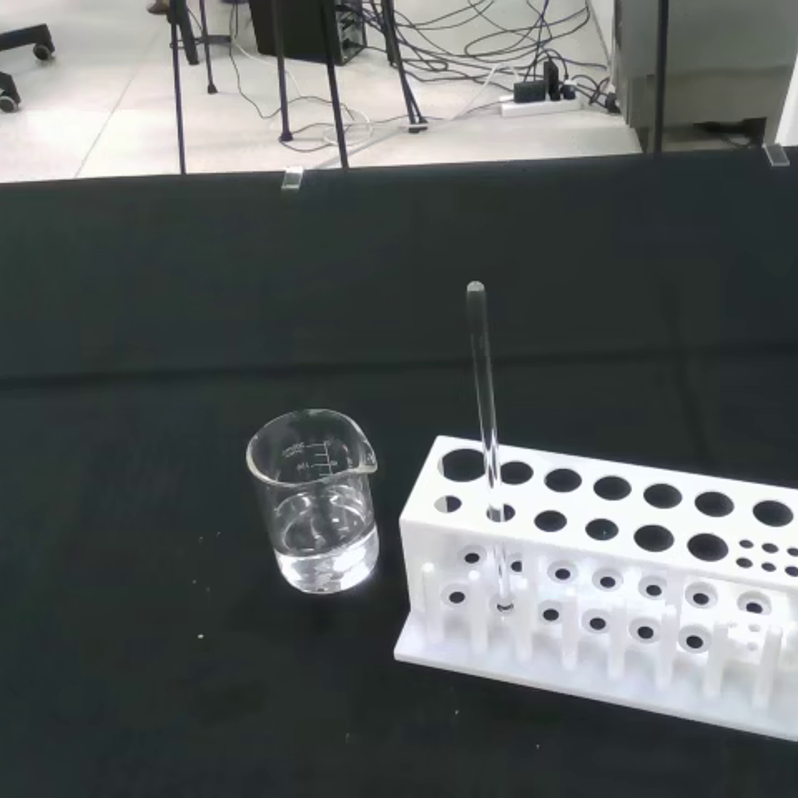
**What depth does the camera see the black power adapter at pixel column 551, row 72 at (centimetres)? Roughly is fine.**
279 cm

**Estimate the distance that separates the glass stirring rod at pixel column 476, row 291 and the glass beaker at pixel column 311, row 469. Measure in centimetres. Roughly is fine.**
25 cm

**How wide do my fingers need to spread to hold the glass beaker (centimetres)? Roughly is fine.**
6 cm

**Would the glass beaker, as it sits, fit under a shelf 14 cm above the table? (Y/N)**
Y

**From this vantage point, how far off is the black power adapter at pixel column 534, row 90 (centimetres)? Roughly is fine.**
282 cm

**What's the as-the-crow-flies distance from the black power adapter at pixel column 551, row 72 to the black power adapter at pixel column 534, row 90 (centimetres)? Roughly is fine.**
7 cm

